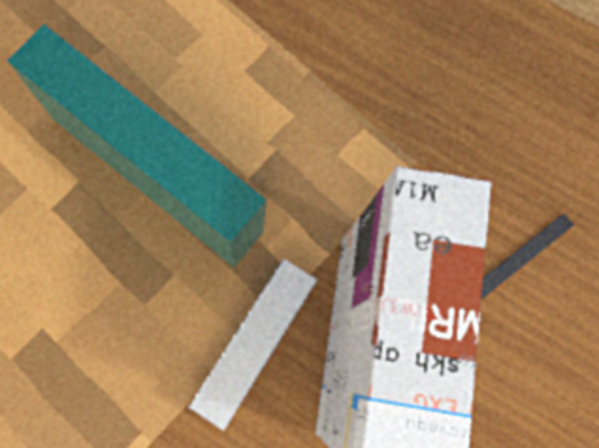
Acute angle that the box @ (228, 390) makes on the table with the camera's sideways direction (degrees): 58°
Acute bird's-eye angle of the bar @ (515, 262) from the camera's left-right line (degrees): 38°
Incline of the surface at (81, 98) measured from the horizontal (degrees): 0°
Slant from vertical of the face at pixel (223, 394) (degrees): 90°
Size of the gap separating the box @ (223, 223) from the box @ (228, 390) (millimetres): 24 mm
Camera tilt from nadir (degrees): 14°
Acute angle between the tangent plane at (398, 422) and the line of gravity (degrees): 90°
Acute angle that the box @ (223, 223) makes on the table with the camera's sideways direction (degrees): 38°
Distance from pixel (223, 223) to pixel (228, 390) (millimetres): 113 mm
